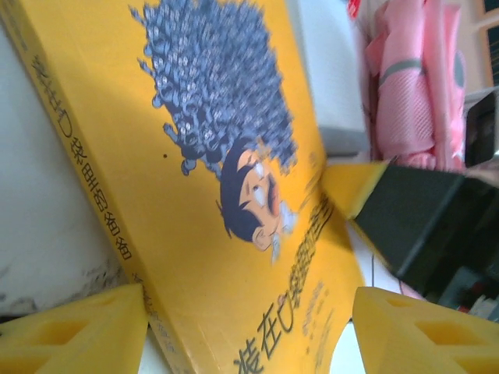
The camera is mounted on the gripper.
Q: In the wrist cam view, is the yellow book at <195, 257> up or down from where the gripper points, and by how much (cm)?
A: 0.7 cm up
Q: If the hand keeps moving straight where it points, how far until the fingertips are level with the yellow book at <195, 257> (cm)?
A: about 1.1 cm
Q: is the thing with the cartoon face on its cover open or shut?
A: it's shut, with the front cover facing up.
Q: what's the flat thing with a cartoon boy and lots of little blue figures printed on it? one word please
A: book
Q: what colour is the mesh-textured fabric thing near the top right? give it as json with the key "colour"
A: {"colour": "pink"}
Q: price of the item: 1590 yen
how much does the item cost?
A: the item costs 1590 yen.
